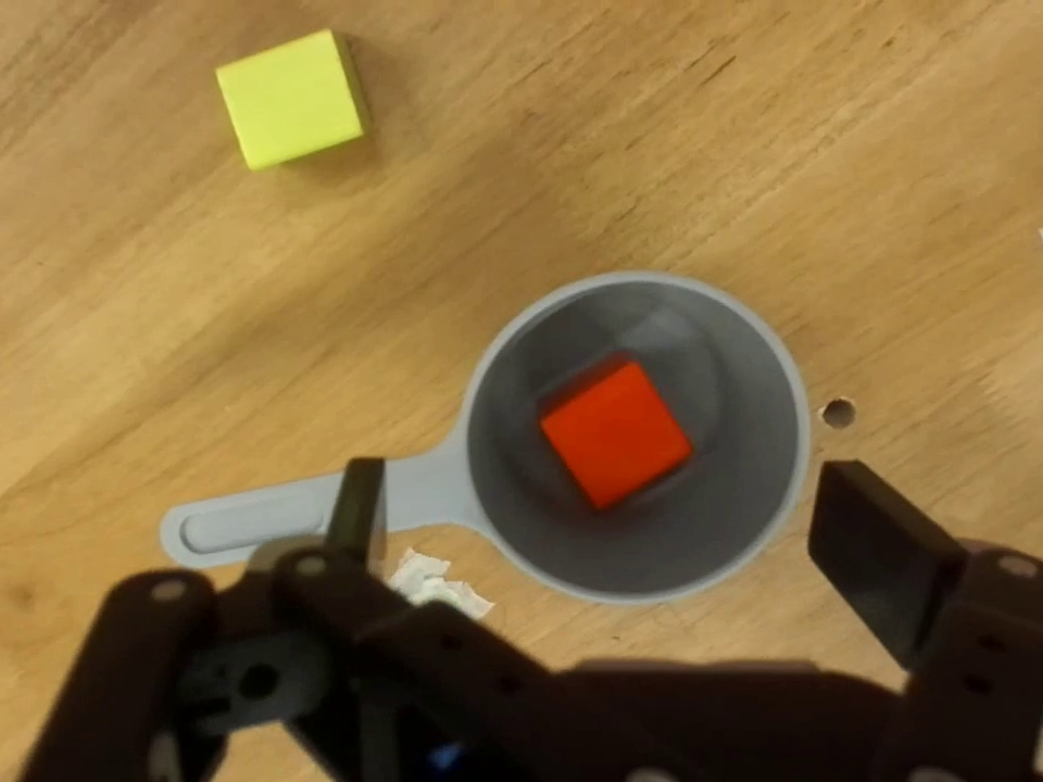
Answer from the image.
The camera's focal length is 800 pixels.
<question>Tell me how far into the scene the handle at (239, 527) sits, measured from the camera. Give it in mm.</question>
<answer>The depth is 213 mm.</answer>
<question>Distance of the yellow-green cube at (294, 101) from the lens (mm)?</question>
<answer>216 mm.</answer>
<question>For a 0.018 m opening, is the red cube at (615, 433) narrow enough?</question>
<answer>no</answer>
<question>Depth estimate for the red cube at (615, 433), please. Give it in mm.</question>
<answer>I'd say 228 mm.</answer>
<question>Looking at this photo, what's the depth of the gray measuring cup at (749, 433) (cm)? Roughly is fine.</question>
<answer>Somewhere near 22 cm.</answer>
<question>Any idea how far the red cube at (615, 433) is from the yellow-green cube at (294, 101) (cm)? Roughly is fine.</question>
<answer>~13 cm</answer>
